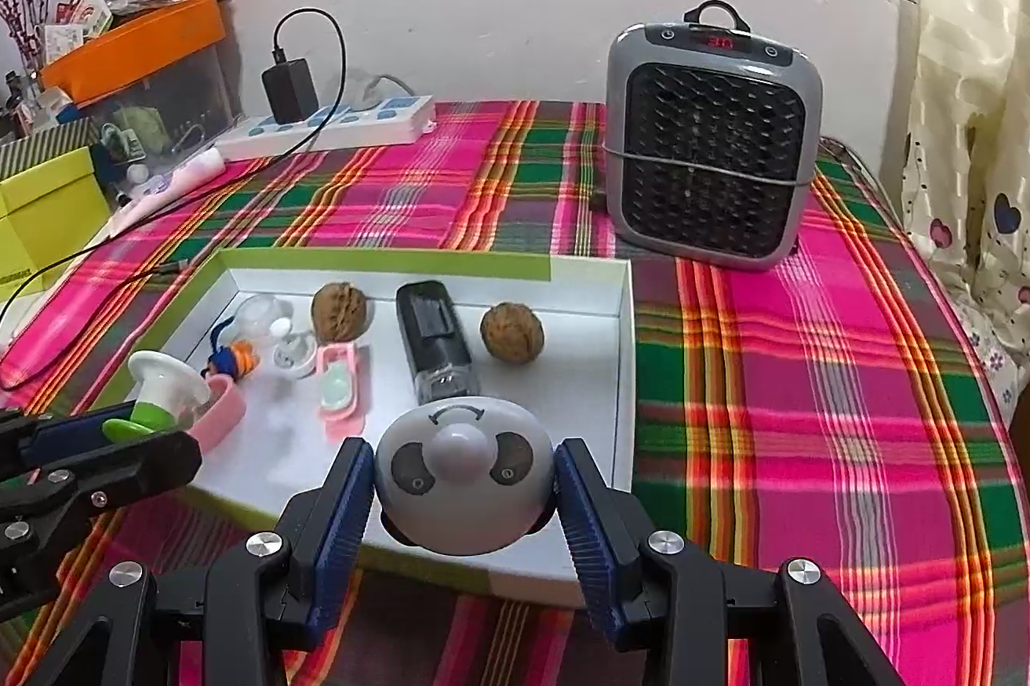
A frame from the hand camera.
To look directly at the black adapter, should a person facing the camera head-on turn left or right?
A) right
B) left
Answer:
A
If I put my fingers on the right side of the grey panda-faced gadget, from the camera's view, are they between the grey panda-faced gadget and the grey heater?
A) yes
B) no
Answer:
A
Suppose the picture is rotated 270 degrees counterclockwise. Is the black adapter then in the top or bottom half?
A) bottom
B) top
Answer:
B
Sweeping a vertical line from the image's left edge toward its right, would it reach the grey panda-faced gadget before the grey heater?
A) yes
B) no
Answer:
A
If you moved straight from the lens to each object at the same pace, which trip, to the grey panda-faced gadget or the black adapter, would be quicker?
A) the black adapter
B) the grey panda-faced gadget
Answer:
B
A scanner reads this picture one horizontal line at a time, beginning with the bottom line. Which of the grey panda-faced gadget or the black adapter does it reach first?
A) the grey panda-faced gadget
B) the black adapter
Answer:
A
